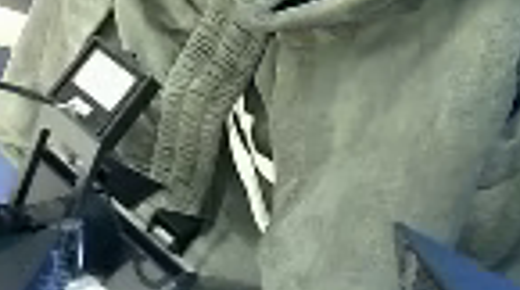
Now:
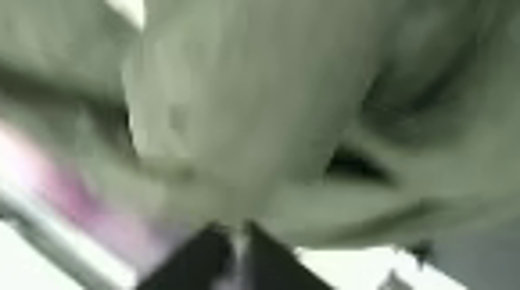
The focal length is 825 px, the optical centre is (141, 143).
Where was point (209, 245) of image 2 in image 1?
on the gripper
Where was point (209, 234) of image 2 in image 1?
on the gripper
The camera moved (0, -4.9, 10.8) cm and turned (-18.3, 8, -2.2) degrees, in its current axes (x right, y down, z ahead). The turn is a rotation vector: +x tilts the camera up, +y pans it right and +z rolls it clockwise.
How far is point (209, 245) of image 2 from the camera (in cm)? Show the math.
Same point in image 1: it moves with the camera, so can't triangulate
Estimated depth ~ 15.4 cm
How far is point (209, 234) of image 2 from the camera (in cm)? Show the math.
Same point in image 1: it moves with the camera, so can't triangulate
Estimated depth ~ 16.0 cm
